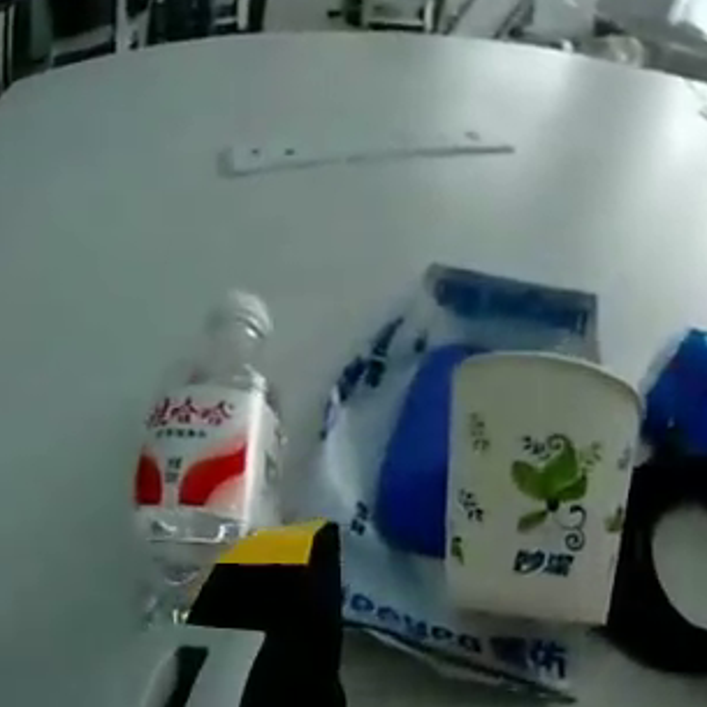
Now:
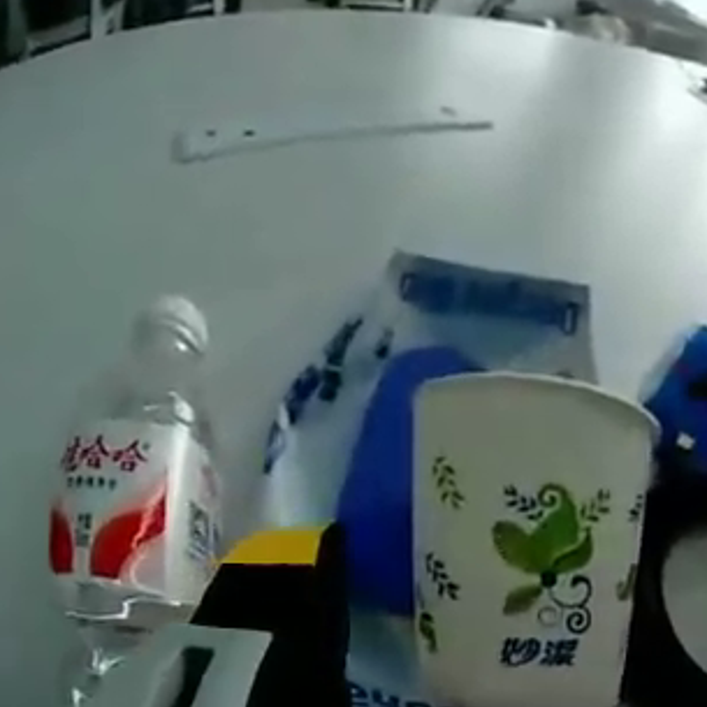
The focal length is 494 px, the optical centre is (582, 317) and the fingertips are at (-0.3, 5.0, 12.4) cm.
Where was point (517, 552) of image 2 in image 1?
[530, 484]
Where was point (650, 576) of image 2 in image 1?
[640, 535]
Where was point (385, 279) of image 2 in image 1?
[422, 286]
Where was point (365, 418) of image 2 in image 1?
[404, 400]
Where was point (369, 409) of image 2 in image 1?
[408, 394]
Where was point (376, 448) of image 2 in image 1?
[414, 422]
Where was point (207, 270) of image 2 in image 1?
[251, 274]
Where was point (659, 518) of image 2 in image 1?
[649, 487]
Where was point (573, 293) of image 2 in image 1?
[583, 300]
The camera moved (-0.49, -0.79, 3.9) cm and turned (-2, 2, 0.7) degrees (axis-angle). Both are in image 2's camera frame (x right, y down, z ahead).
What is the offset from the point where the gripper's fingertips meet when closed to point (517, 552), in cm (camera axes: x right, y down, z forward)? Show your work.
Match in image 1: (530, 484)
Lens distortion: too large to triangulate
Depth by eye ≈ 9.8 cm
Right of the camera ≈ -1.4 cm
Down from the camera ≈ 5.1 cm
Offset = (right, down, depth) - fingertips = (-1.4, 5.1, 9.8) - (-0.3, 5.0, 12.4) = (-1.1, 0.1, -2.6) cm
Would closing now pinch that exact spot? maybe
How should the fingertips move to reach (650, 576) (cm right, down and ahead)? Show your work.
Match in image 1: (640, 535)
Lens distortion: too large to triangulate
Depth by eye ≈ 16.2 cm
Right of the camera ≈ 2.5 cm
Down from the camera ≈ 9.5 cm
Offset = (right, down, depth) - fingertips = (2.5, 9.5, 16.2) - (-0.3, 5.0, 12.4) = (2.8, 4.5, 3.8) cm
Would closing now pinch that exact spot? no
